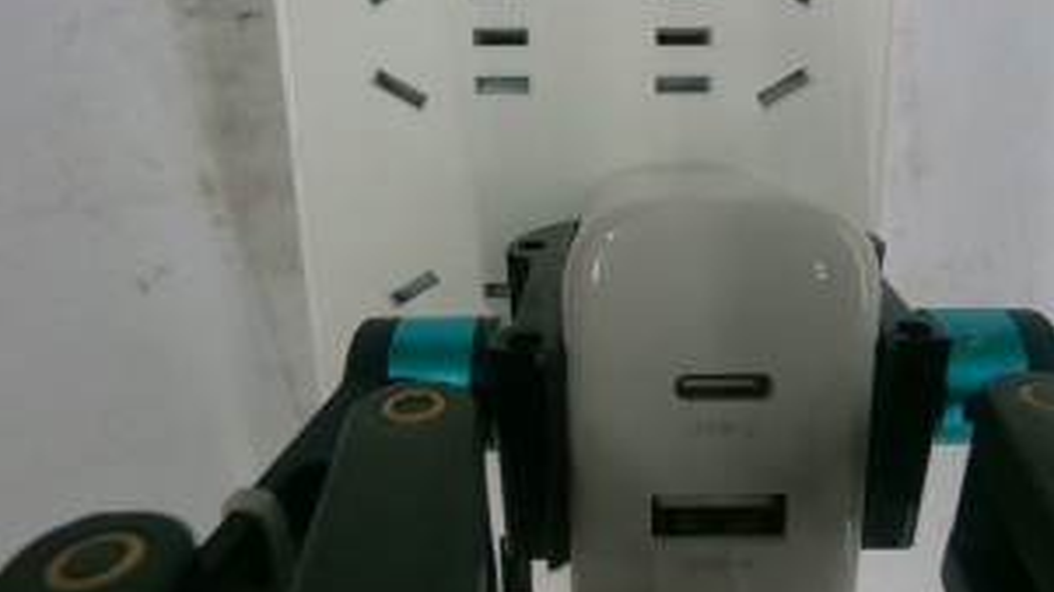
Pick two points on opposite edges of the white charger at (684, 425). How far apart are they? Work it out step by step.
True size: about 3.4 cm
Edges: (569, 425), (866, 425)
Apparent size = 866 - 569 = 297 px
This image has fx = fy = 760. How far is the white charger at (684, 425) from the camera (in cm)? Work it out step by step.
Depth = focal length * true size / apparent size = 760 * 3.4 / 297 = 8.7 cm
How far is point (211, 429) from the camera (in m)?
0.149
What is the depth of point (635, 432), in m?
0.086
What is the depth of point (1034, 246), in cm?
14.3
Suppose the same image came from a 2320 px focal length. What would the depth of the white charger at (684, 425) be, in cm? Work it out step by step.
Depth = focal length * true size / apparent size = 2320 * 3.4 / 297 = 26.6 cm
